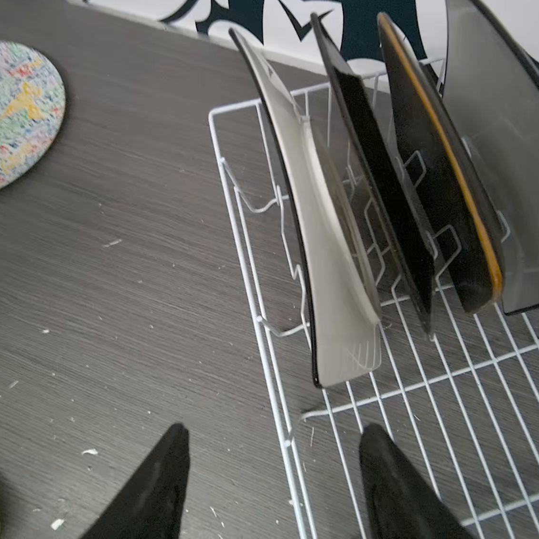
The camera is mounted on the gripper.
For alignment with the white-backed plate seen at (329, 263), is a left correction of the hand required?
no

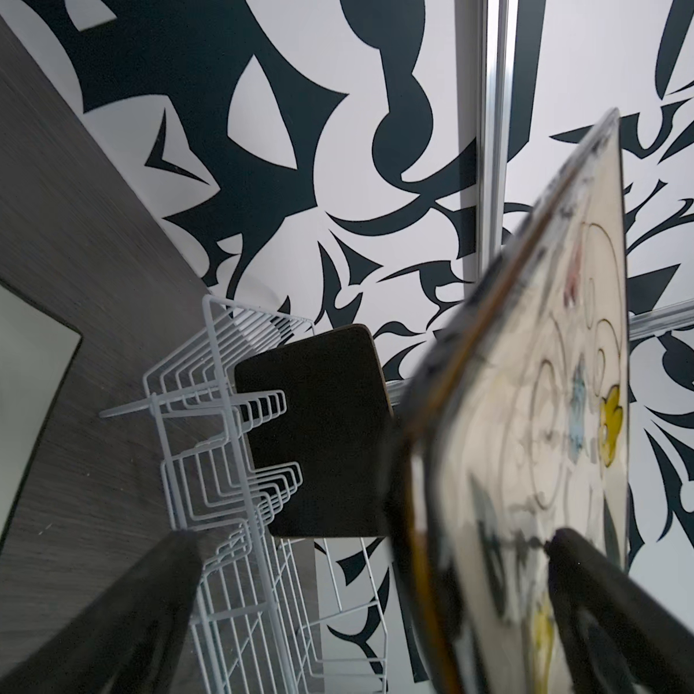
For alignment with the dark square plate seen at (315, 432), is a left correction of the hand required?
yes

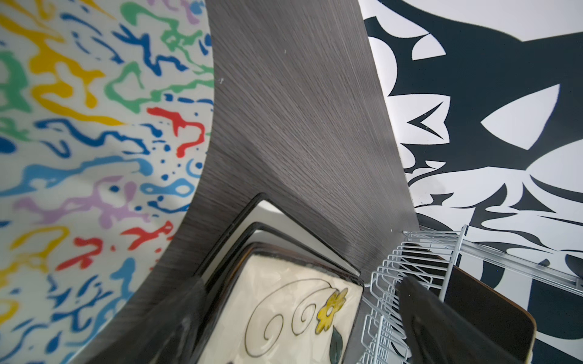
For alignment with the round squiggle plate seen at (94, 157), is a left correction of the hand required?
yes

